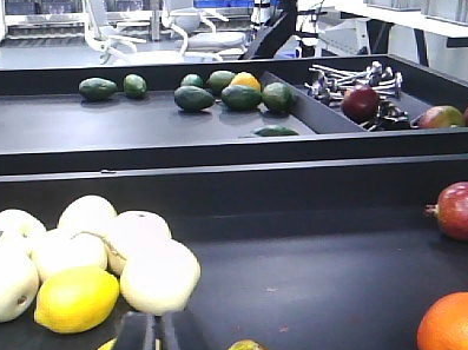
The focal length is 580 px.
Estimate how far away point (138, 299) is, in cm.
59.4
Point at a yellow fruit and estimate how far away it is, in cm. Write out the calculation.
Pixel: (76, 299)
Opposite edges: (37, 299), (116, 299)
Size in pixels = 116 - 37 = 79 px
True size: about 8.0 cm
Depth = focal length * true size / size in pixels = 580 * 8.0 / 79 = 58.7 cm
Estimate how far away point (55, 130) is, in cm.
126.9
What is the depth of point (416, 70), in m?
1.44
